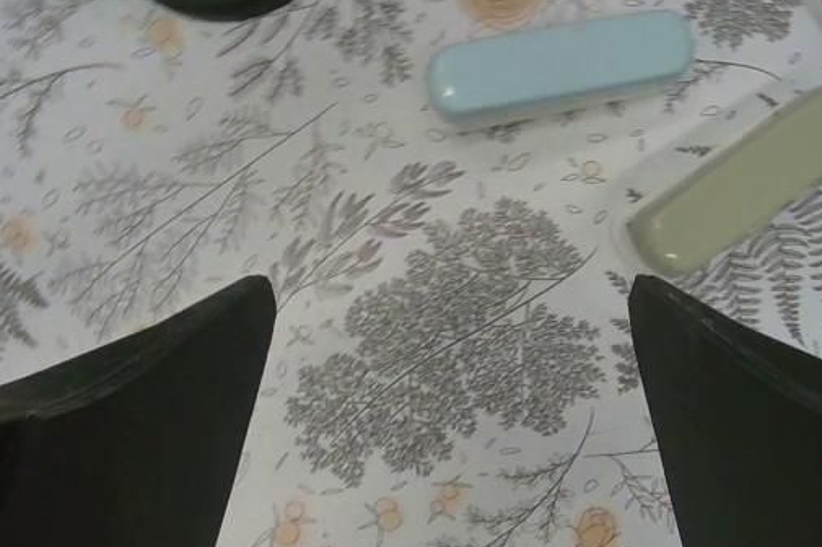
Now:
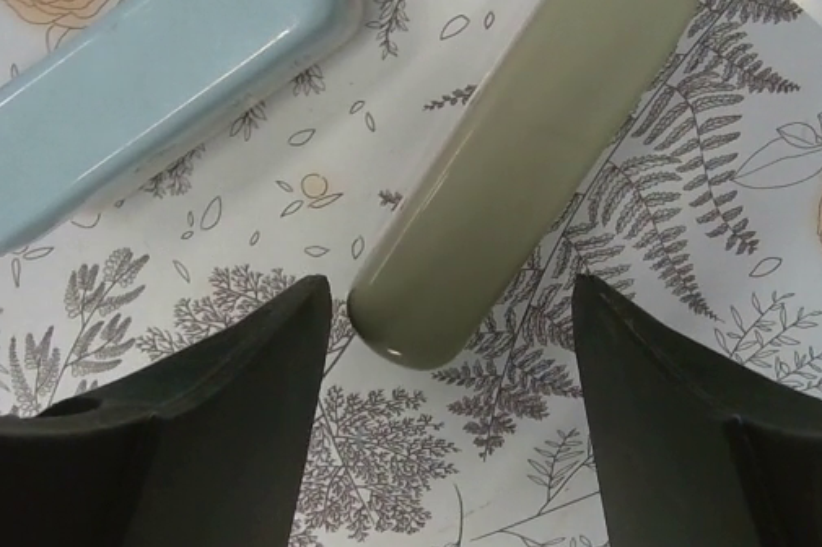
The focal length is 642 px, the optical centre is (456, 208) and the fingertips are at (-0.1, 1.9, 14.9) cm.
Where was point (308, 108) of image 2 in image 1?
[608, 123]
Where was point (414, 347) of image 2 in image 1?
[684, 255]
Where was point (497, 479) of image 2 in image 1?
[622, 413]
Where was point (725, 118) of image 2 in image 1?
out of view
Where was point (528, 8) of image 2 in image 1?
[760, 116]
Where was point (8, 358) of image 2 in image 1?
[329, 205]
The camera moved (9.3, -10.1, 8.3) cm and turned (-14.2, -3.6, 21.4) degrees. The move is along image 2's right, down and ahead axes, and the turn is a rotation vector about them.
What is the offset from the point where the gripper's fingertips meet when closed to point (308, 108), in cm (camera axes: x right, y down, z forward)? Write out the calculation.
In image 1: (608, 123)
Lens distortion: small
Corrected for the turn = (608, 123) rotated by (14.2, 3.6, -21.4) degrees = (587, -111)
Parallax in x = 587 - 308 = 279 px
Pixels from centre = 587 - 456 = 131 px
Depth = (focal length * move right - pixels from centre * move ahead) / parallax = (642 * 9.3 - 131 * 8.3) / 279 = (5970.6 - 1087.3) / 279 = 4883.3 / 279 = 17.5 cm
Right of the camera = (x - centre x) * depth / focal length = (308 - 456) * 17.5 / 642 = -4.0 cm
Down from the camera = (y - centre y) * depth / focal length = (108 - 208) * 17.5 / 642 = -2.7 cm
From the fingertips = (right, down, depth) - fingertips = (-4.0, -2.7, 17.5) - (-0.1, 1.9, 14.9) = (-3.9, -4.6, 2.6) cm
Between the fingers? no
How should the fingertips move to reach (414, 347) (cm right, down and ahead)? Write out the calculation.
In image 1: (684, 255)
Lens distortion: small
Corrected for the turn = (684, 255) rotated by (14.2, 3.6, -21.4) degrees = (708, -3)
Parallax in y = -3 - 347 = -350 px
Pixels from centre = -3 - 208 = -211 px
Depth = (focal length * move down - pixels from centre * move ahead) / parallax = (642 * (-10.1) - (-211) * 8.3) / (-350) = (-6484.2 - (-1751.3)) / (-350) = -4732.9 / (-350) = 13.5 cm
Right of the camera = (x - centre x) * depth / focal length = (414 - 456) * 13.5 / 642 = -0.9 cm
Down from the camera = (y - centre y) * depth / focal length = (347 - 208) * 13.5 / 642 = 2.9 cm
From the fingertips = (right, down, depth) - fingertips = (-0.9, 2.9, 13.5) - (-0.1, 1.9, 14.9) = (-0.8, 1.0, -1.4) cm
Between the fingers? yes
